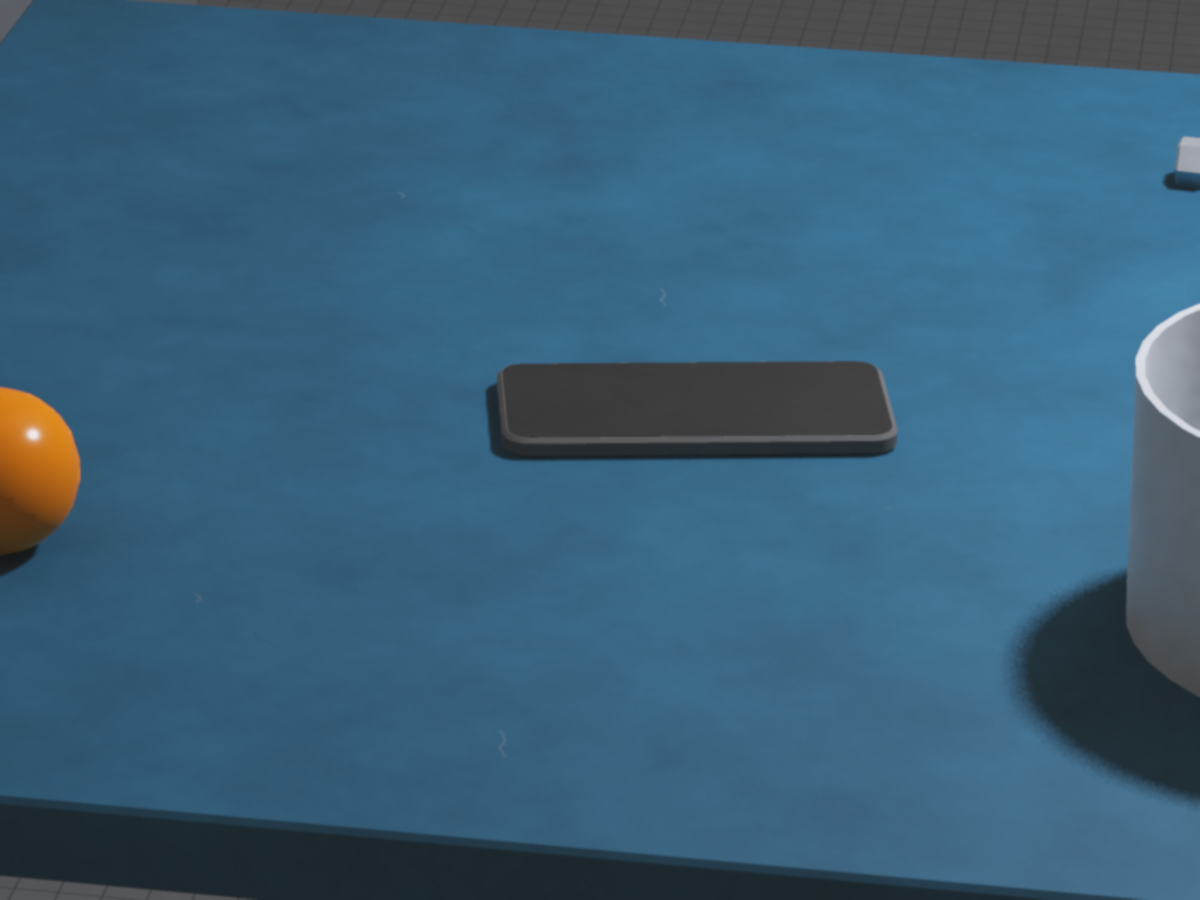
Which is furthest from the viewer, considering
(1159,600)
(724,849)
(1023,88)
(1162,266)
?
(1023,88)

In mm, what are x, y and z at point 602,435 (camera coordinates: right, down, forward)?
(1, -5, 1834)

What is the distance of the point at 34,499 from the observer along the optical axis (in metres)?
1.73

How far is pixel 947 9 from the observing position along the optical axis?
4.98 metres

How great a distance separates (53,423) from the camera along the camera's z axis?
1737 millimetres

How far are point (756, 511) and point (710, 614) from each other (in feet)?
0.28

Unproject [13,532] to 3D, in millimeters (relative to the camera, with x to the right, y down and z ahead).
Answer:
(-206, 29, 1728)

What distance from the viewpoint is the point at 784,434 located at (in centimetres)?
183.7

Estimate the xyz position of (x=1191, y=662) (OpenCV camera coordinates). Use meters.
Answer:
(0.200, 0.072, 1.669)

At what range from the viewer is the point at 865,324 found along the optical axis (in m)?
1.95

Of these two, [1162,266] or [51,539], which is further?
[1162,266]

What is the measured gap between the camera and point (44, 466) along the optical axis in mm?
1726

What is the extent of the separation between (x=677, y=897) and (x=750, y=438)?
0.31 m

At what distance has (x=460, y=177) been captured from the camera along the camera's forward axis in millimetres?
2088

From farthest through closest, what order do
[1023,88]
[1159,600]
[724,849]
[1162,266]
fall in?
1. [1023,88]
2. [1162,266]
3. [1159,600]
4. [724,849]

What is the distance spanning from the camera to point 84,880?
5.247 ft

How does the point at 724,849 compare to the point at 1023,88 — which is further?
the point at 1023,88

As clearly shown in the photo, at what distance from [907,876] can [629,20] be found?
3426mm

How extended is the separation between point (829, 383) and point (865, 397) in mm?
18

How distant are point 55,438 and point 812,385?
0.31 metres

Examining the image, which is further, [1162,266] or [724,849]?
[1162,266]

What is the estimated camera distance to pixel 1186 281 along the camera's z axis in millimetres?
1999

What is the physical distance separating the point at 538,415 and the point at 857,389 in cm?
12.4
